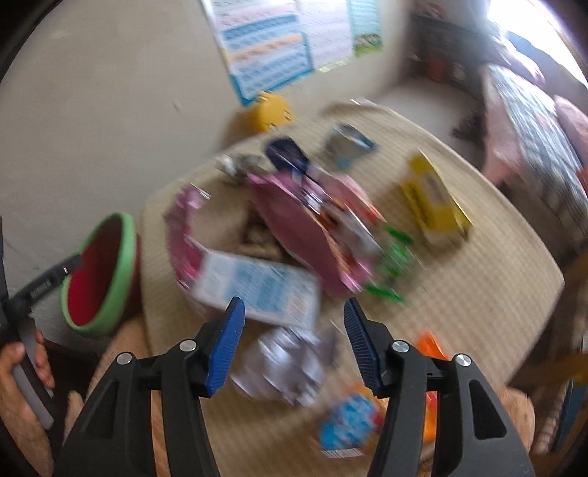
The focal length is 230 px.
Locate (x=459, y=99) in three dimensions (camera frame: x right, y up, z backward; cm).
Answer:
(139.0, 124.4, -120.3)

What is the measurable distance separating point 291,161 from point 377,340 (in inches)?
9.76

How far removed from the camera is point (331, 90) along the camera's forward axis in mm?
875

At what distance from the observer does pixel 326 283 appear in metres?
0.197

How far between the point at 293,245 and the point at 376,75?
4.909ft

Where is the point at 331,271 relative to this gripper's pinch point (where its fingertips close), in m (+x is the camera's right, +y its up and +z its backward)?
(0.031, 0.016, -0.064)

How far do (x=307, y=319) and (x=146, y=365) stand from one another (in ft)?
0.429

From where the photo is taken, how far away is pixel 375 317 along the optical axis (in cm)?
19.9

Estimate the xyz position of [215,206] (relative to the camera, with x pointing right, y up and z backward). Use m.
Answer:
(-0.117, 0.060, -0.314)

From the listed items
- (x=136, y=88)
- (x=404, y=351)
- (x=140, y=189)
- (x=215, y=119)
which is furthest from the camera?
(x=215, y=119)

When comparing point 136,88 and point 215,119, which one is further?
point 215,119

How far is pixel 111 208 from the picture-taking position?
0.447 m

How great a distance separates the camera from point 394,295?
8.06 inches

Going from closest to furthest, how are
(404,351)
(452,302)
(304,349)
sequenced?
(404,351), (304,349), (452,302)

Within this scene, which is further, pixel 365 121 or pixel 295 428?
pixel 365 121

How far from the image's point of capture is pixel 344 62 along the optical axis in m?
0.819

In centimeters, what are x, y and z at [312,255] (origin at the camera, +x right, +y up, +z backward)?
(1.6, -0.8, -20.8)

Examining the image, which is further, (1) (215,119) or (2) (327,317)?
(1) (215,119)

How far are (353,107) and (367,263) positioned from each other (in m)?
0.343

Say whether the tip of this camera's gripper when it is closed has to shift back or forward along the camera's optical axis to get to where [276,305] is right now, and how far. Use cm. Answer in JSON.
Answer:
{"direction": "forward", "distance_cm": 5.2}

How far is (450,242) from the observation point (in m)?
0.219

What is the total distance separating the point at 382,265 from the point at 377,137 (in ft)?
0.791

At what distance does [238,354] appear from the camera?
0.664ft

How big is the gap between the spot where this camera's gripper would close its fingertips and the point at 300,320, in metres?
0.051

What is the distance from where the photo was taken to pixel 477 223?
222mm

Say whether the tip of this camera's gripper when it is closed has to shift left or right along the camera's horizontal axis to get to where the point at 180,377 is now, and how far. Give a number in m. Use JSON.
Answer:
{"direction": "left", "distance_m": 0.037}

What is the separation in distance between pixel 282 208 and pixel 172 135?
49.8 cm
